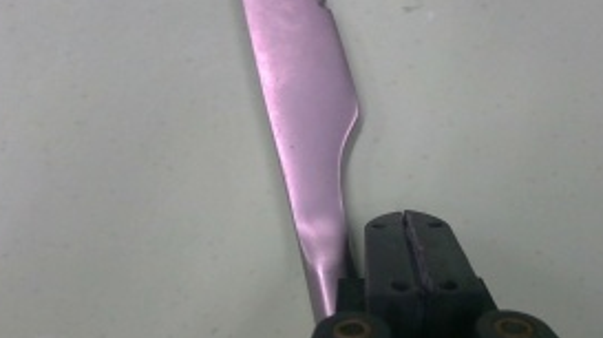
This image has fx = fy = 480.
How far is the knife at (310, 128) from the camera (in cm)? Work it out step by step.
Actual size ~ 2.0 cm
Opposite edges: (275, 137), (356, 118)
Apparent size = sqrt((356 - 275)**2 + (137 - 118)**2) = 83 px
Distance from the camera = focal length * actual size / apparent size = 480 * 2.0 / 83 = 11.6 cm
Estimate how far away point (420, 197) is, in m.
0.12
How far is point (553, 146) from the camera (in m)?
0.12
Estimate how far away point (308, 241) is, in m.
0.11
